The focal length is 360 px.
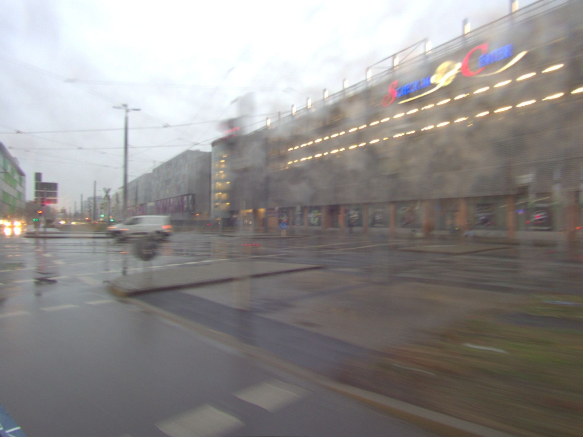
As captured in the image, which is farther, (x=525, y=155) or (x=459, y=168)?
(x=459, y=168)

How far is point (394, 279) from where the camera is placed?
28.6 feet

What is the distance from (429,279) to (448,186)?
40442mm

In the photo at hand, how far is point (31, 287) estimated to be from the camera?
8.11m

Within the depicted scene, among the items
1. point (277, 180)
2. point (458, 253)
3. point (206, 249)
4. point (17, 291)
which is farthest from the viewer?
point (277, 180)

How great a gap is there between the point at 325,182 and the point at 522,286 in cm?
5802

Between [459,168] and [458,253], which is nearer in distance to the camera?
[458,253]

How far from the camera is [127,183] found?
35.7 meters

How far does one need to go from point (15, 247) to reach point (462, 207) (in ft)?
144

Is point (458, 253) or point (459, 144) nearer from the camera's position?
point (458, 253)

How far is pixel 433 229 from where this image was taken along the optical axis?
1940 inches

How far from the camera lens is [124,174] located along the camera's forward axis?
35.5 m

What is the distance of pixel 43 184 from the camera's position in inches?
1427

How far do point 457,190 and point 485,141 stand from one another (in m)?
6.14

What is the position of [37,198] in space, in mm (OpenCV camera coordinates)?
(-21436, -1617, 29545)

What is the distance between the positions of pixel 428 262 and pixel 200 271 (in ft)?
28.3

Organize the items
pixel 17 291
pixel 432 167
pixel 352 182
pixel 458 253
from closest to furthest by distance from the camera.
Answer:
1. pixel 17 291
2. pixel 458 253
3. pixel 432 167
4. pixel 352 182

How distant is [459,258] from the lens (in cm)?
1577

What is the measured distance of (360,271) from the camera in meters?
10.6

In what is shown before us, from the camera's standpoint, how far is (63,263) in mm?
12293

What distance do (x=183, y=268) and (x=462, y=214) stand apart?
41706 millimetres

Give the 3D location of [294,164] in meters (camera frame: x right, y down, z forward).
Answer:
(0.60, -10.51, 73.20)

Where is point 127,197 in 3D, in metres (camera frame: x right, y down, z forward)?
(-16.45, -2.02, 35.57)
